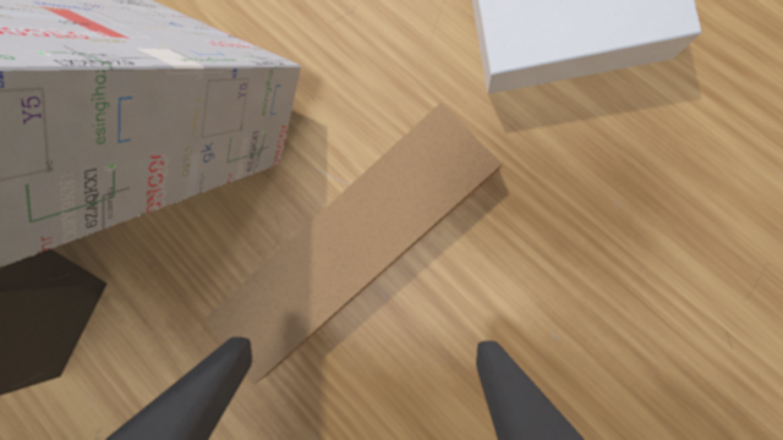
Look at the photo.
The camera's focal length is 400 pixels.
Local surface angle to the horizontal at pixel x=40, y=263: 90 deg
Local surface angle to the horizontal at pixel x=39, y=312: 90 deg
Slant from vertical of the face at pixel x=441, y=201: 90 deg
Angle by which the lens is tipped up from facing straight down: 10 deg
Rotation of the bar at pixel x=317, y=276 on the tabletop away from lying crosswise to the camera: 41 deg
